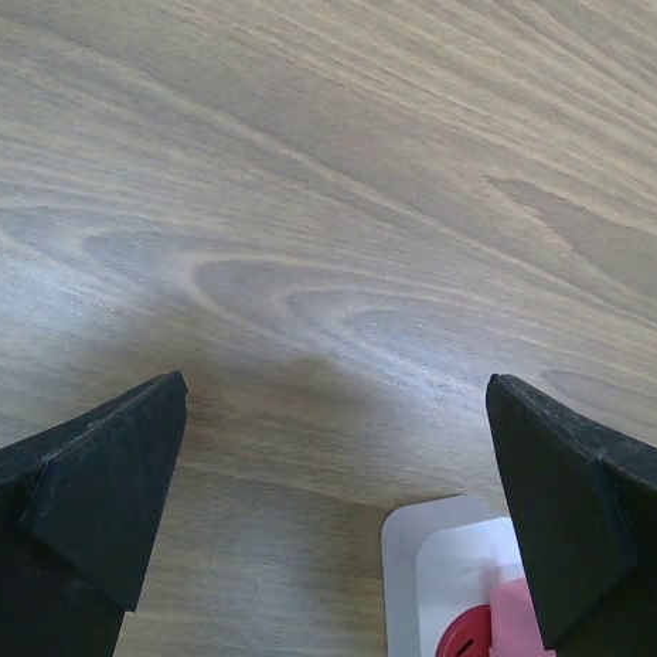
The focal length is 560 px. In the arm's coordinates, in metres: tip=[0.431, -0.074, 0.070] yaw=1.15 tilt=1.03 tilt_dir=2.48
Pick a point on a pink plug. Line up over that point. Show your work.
Pink plug: pixel (516, 629)
Spot straight below the gripper: (285, 383)
Error right in the picture ≈ 0.063 m
Error up in the picture ≈ -0.078 m
Picture right, in the arm's axes = (cos(yaw), sin(yaw)) = (cos(1.15), sin(1.15)) = (0.408, 0.913)
Picture up, in the arm's axes = (-sin(yaw), cos(yaw)) = (-0.913, 0.408)
Move = error right * picture right + error up * picture up = 0.063 * (0.408, 0.913) + (-0.078) * (-0.913, 0.408) = (0.097, 0.026) m
Goal = tip + move = (0.431, -0.074) + (0.097, 0.026) = (0.528, -0.048) m
Length of the move = sqrt(0.097^2 + 0.026^2) = 0.100 m
Lined up before the move (within 0.02 m)? 0.100 >= 0.02, so no
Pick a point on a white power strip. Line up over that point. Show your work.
White power strip: pixel (449, 550)
Spot straight below the gripper: (285, 383)
Error right in the picture ≈ 0.052 m
Error up in the picture ≈ -0.057 m
Picture right, in the arm's axes = (cos(yaw), sin(yaw)) = (cos(1.15), sin(1.15)) = (0.408, 0.913)
Picture up, in the arm's axes = (-sin(yaw), cos(yaw)) = (-0.913, 0.408)
Move = error right * picture right + error up * picture up = 0.052 * (0.408, 0.913) + (-0.057) * (-0.913, 0.408) = (0.073, 0.024) m
Goal = tip + move = (0.431, -0.074) + (0.073, 0.024) = (0.504, -0.050) m
Length of the move = sqrt(0.073^2 + 0.024^2) = 0.077 m
Lined up before the move (within 0.02 m)? 0.077 >= 0.02, so no
